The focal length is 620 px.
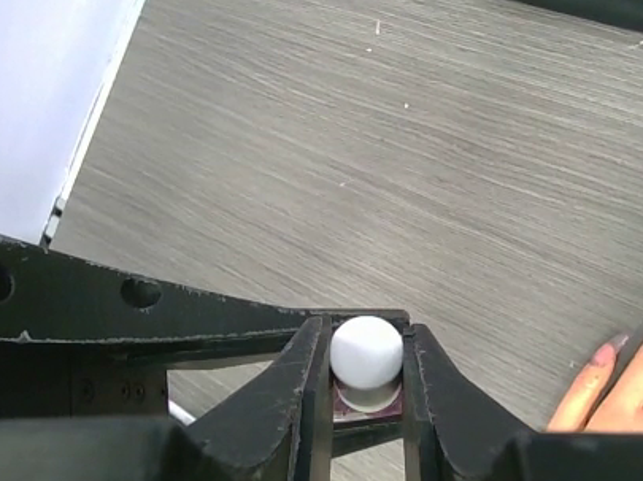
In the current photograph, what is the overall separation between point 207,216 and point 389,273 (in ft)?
0.558

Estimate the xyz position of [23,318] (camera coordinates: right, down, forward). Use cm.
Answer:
(-5.7, 1.5, 12.4)

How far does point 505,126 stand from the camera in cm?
40.1

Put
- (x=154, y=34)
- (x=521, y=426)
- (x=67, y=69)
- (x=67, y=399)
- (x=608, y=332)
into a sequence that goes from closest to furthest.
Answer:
1. (x=521, y=426)
2. (x=67, y=399)
3. (x=608, y=332)
4. (x=154, y=34)
5. (x=67, y=69)

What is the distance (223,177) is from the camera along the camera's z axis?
515mm

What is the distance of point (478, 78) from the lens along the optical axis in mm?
415

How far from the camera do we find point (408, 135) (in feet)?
1.431

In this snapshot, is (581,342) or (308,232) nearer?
(581,342)

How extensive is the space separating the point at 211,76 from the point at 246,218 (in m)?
0.128

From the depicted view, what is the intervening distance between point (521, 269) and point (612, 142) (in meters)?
0.095

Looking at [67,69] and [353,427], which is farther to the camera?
[67,69]

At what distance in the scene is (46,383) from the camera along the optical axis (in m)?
0.148

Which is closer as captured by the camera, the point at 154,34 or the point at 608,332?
the point at 608,332

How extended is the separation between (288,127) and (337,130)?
0.144 feet

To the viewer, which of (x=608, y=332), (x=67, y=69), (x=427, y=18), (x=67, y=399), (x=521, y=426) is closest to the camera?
(x=521, y=426)

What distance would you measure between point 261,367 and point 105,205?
22.0 cm

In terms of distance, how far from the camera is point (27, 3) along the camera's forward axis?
564mm

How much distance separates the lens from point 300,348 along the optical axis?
0.124 meters

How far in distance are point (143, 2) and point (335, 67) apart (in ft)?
0.733

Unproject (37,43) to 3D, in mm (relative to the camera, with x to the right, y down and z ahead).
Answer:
(-252, -175, 585)

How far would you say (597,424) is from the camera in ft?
1.063

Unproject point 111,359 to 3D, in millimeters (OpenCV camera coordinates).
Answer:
(-55, 32, 170)

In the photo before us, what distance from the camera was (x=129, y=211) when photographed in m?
0.563
